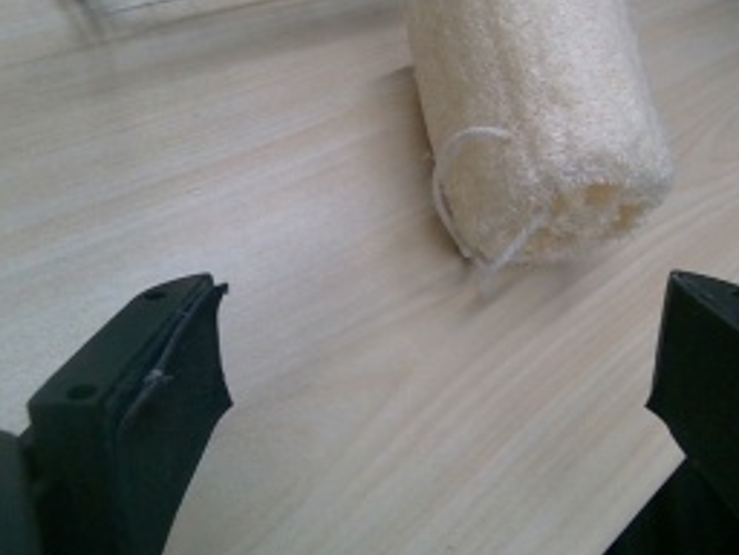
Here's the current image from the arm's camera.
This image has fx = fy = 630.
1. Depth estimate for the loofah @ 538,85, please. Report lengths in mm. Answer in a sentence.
From the lens, the loofah @ 538,85 is about 151 mm away.
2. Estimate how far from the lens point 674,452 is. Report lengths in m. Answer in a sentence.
Along the camera's viewing axis, point 674,452 is 0.191 m out.
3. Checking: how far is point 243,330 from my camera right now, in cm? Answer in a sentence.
The depth of point 243,330 is 15.7 cm.
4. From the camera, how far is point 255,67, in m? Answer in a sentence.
In camera coordinates, point 255,67 has a depth of 0.191 m.
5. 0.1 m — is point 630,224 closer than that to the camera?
Nope.
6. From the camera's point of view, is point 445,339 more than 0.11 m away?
Yep.
